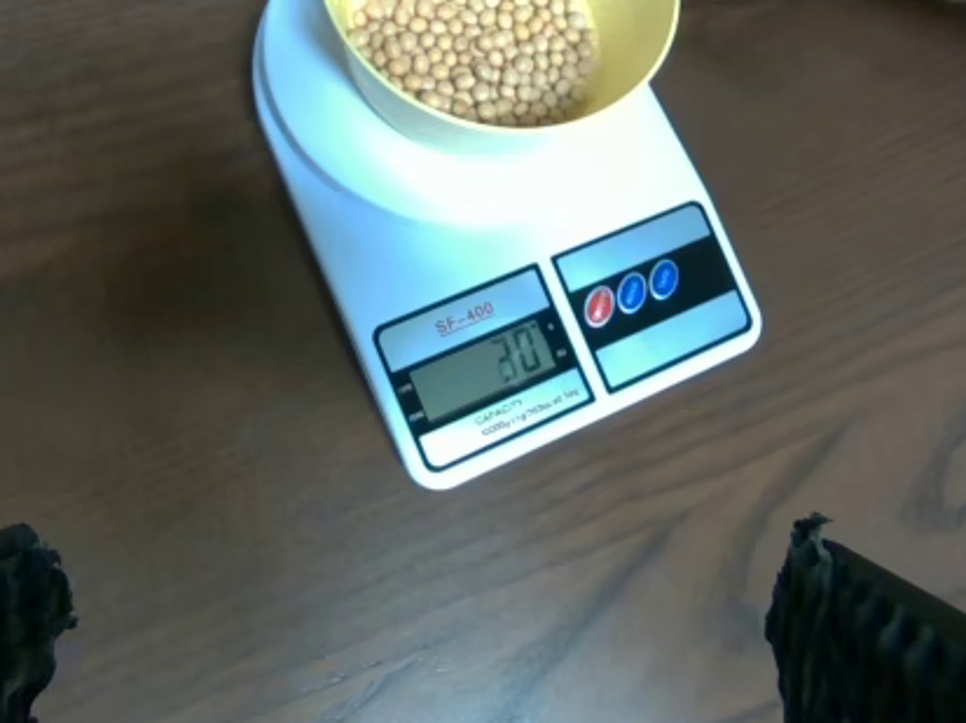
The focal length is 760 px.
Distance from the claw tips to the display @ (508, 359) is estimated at 7.3 inches.
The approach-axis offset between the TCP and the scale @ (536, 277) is 7.4 inches.
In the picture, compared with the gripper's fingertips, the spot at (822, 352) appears higher.
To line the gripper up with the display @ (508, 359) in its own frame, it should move 1.2 inches to the right and 2.6 inches down.
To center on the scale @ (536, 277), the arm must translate right.
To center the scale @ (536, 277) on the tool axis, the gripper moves 1.6 inches to the right and 1.6 inches down.
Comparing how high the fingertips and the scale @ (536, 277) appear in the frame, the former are lower.
